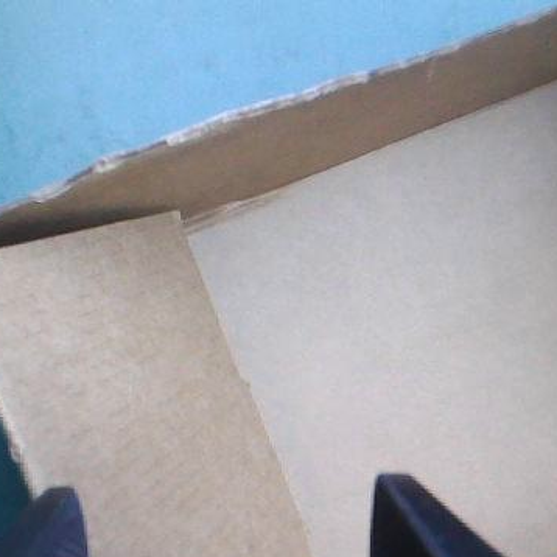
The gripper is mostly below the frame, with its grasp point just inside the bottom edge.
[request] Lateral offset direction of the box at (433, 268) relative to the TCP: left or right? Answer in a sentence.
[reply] The box lies to the gripper's right.
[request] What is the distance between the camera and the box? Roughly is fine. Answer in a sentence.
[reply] The camera depth at the box is 0.29 m.
